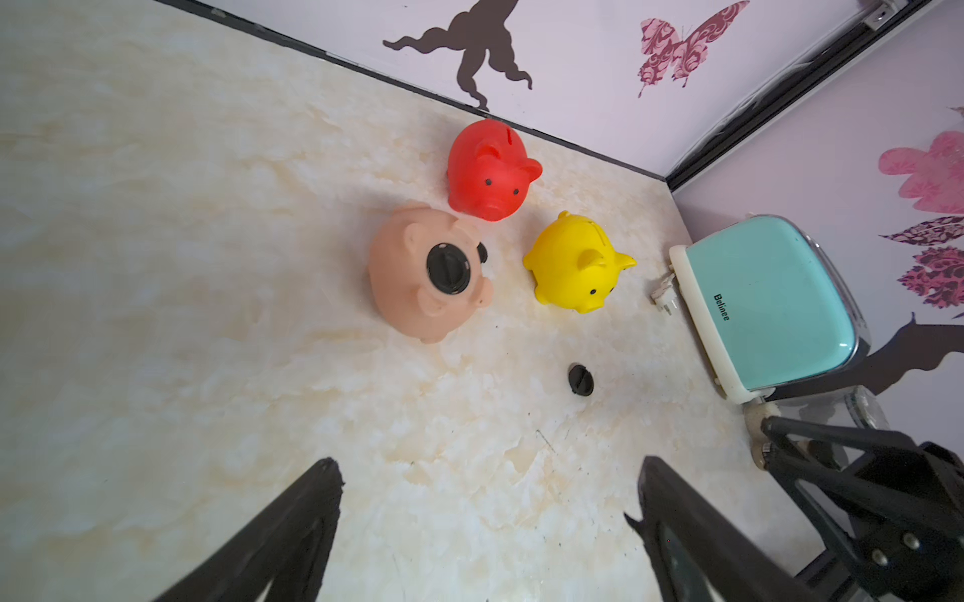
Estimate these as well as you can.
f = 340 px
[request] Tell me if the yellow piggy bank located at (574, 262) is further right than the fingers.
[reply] Yep
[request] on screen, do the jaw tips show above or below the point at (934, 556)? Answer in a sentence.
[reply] The jaw tips appear above the point at (934, 556) in the frame.
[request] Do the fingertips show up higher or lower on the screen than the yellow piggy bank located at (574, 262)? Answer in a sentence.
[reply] In the image, the fingertips appear lower than the yellow piggy bank located at (574, 262).
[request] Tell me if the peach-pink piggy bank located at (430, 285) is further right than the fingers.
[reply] Nope
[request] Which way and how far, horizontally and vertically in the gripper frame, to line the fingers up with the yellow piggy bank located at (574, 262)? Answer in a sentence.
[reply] The gripper should go 10.5 cm to the right and 6.6 cm down.
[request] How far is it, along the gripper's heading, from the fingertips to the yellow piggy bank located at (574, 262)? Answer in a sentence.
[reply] Only counting the approach direction, the yellow piggy bank located at (574, 262) is forward of the fingertip plane by 30.7 cm.
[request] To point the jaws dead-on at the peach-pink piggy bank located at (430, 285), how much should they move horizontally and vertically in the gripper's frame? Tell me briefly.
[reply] Move 4.6 cm to the left and 3.6 cm down.
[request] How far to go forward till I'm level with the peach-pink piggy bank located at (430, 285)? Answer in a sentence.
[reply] Only counting the approach direction, the peach-pink piggy bank located at (430, 285) is forward of the fingertip plane by 18.9 cm.
